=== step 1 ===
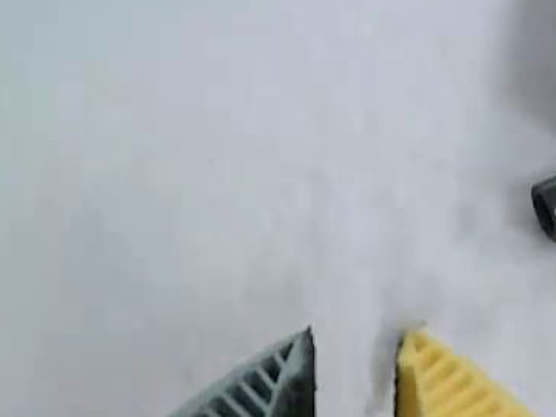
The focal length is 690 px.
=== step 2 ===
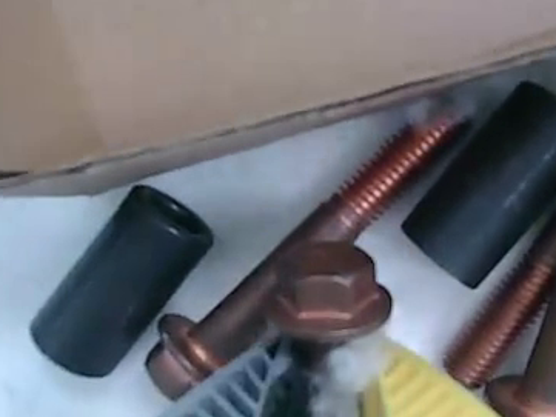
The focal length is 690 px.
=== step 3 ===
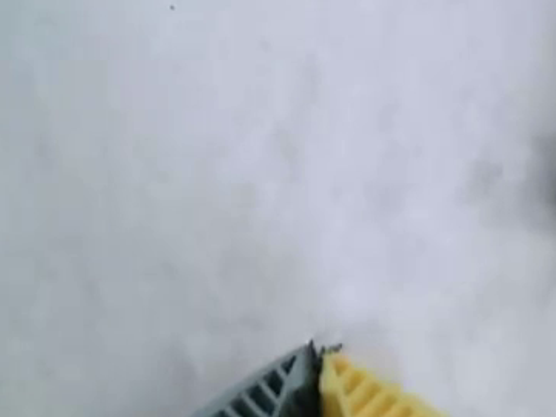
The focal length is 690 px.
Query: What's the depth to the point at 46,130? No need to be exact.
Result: Depth: 18cm.
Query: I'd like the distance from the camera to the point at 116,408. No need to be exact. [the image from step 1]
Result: Around 22cm.
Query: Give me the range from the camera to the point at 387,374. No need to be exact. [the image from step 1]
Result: The camera is 20cm from the point at 387,374.
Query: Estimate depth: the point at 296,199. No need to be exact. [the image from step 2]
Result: The depth is 14cm.
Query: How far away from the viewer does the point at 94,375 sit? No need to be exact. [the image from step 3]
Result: It's roughly 16cm from the lens.
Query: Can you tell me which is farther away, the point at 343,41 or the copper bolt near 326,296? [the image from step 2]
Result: The point at 343,41, it's more distant.
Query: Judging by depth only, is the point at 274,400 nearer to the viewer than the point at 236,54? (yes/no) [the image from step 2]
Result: Yes
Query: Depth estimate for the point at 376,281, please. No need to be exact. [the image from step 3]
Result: 16cm, roughly.
